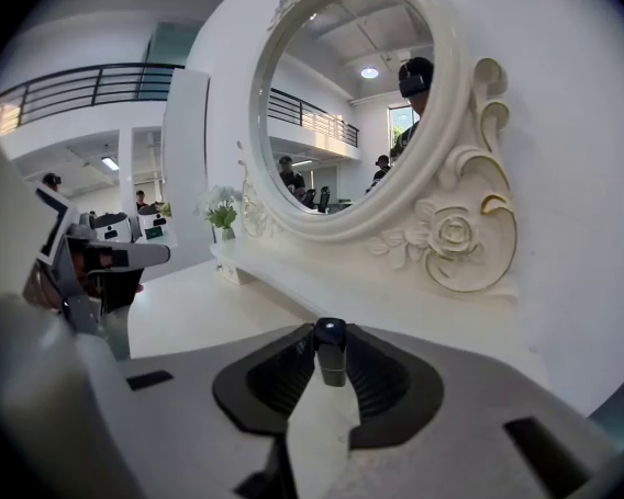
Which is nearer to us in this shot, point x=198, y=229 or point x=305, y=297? point x=305, y=297
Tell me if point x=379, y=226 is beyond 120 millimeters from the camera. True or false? true
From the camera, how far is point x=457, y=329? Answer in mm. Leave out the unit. 138
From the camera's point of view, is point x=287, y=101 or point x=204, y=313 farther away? point x=287, y=101
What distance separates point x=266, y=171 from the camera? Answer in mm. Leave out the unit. 421
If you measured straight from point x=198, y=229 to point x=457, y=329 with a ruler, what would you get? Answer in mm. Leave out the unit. 1246
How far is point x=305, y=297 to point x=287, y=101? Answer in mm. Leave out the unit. 4503
